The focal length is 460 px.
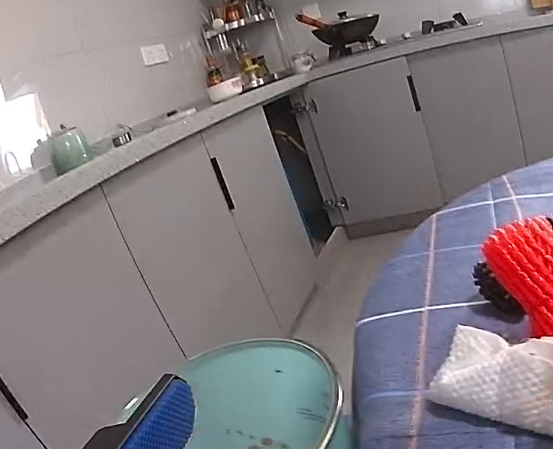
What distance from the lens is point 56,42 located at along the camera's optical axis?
1440 millimetres

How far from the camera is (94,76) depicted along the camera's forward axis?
5.235 ft

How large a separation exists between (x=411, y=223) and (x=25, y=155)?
1558 millimetres

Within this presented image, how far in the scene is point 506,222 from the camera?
411mm

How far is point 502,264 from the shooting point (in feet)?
0.772

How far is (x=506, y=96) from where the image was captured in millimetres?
1591

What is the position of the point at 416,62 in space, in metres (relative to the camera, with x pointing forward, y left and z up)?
(1.678, -0.522, 0.643)

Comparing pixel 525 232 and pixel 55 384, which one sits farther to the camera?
pixel 55 384

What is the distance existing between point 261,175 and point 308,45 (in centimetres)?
121.6

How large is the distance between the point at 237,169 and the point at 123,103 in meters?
0.718

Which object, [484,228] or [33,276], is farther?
[33,276]

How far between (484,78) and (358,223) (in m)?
0.839

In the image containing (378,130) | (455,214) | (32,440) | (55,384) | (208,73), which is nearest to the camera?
(455,214)

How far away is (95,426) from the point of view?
2.354 feet

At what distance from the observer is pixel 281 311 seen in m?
1.398

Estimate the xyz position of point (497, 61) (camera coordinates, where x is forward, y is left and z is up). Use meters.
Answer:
(1.553, -0.818, 0.644)

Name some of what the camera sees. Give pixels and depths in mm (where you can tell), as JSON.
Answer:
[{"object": "white paper napkin", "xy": [491, 381], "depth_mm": 204}, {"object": "red foam net sleeve", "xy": [529, 268]}]

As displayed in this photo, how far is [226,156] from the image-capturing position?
50.30 inches
